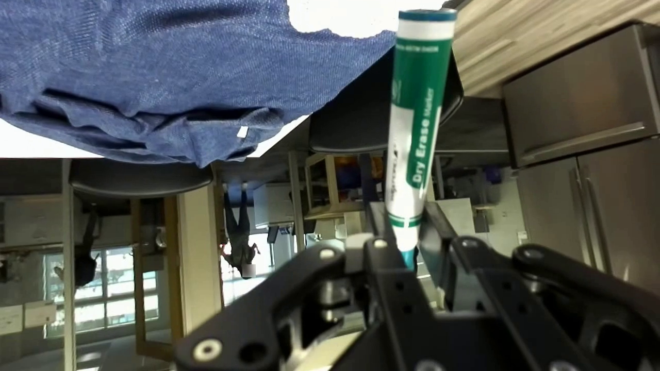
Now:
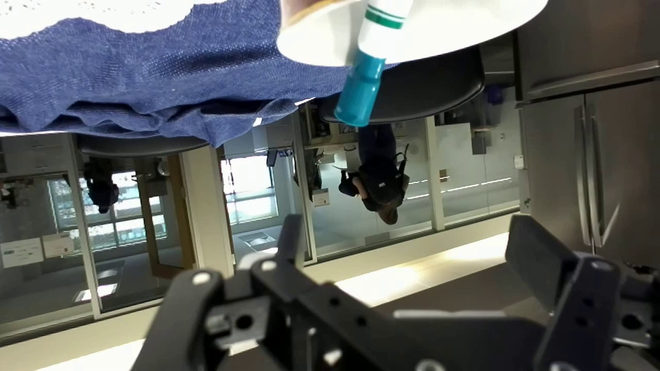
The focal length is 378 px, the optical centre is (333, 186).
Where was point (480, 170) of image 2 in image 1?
hidden
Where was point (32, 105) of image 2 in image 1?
[15, 78]
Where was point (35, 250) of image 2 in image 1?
[15, 318]
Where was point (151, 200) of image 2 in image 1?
[146, 275]
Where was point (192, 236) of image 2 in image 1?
[183, 309]
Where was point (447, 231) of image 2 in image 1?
hidden
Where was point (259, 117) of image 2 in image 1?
[243, 126]
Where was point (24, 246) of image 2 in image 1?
[4, 314]
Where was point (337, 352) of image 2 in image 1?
on the gripper
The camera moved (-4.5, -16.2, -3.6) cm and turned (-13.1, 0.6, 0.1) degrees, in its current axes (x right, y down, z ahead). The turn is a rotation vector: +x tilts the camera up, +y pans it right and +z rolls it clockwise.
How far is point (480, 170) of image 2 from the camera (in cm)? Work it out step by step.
In image 1: hidden, so can't triangulate
Depth ≈ 585.9 cm
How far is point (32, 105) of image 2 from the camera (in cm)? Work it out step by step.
In image 1: (15, 78)
Lens distortion: small
With the camera's turn undone = (15, 78) rotated by (13.1, -0.6, -0.1) degrees = (-25, -25)
Shift in y = -25 - 105 = -130 px
Pixels from centre = -25 - 186 = -211 px
Depth = (focal length × move down - pixels from centre × move ahead) / shift = (378 × (-16.2) - (-211) × (-3.6)) / (-130) = (-6123.6 - 759.6) / (-130) = -6883.2 / (-130) = 52.9 cm
